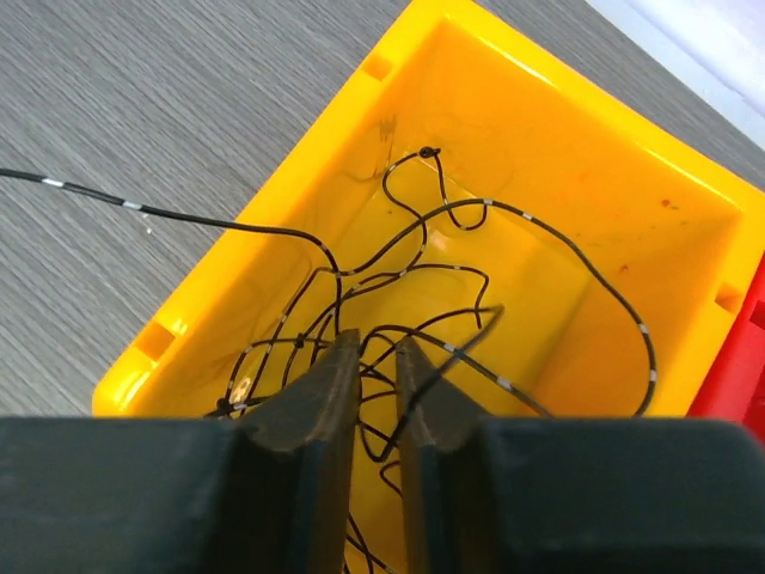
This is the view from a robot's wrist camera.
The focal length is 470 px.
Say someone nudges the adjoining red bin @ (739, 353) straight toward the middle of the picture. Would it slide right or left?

left

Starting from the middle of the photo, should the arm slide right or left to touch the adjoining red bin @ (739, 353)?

right

